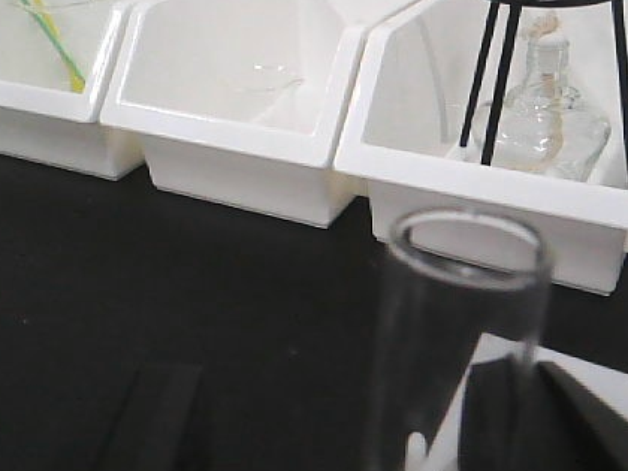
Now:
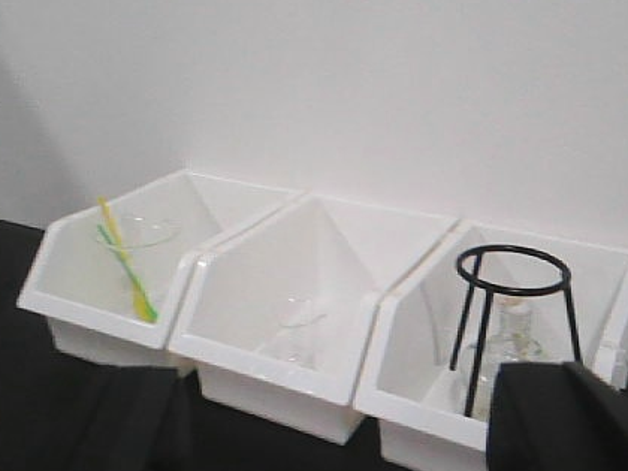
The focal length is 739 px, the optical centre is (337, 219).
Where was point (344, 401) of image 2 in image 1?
[321, 162]
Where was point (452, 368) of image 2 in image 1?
[463, 143]
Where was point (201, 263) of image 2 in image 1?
[135, 14]
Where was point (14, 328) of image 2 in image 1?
out of view
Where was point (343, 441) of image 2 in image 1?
[325, 223]
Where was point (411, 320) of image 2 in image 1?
[409, 65]
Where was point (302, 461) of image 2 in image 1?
[275, 246]
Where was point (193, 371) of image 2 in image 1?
[142, 157]
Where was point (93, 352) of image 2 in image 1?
[22, 144]
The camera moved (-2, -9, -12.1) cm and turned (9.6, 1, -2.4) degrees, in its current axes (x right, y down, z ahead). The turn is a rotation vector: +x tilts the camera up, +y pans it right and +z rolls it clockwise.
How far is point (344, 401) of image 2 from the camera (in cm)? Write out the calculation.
Match in image 1: (321, 162)
Lens distortion: small
Corrected for the turn = (321, 162) rotated by (-9.6, -1, 2.4) degrees = (308, 285)
Parallax in y = 285 − 401 = -116 px
Pixels from centre = 285 − 219 = 66 px
Depth = (focal length × move down − pixels from centre × move ahead) ÷ parallax = (739 × (-9) − 66 × (-12.1)) ÷ (-116) = (-6651 − (-798.6)) ÷ (-116) = -5852.4 ÷ (-116) = 50.5 cm
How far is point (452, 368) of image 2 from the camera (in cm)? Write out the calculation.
Match in image 1: (463, 143)
Lens distortion: small
Corrected for the turn = (463, 143) rotated by (-9.6, -1, 2.4) degrees = (450, 272)
Parallax in y = 272 − 368 = -96 px
Pixels from centre = 272 − 219 = 53 px
Depth = (focal length × move down − pixels from centre × move ahead) ÷ parallax = (739 × (-9) − 53 × (-12.1)) ÷ (-96) = (-6651 − (-641.3)) ÷ (-96) = -6009.7 ÷ (-96) = 62.6 cm
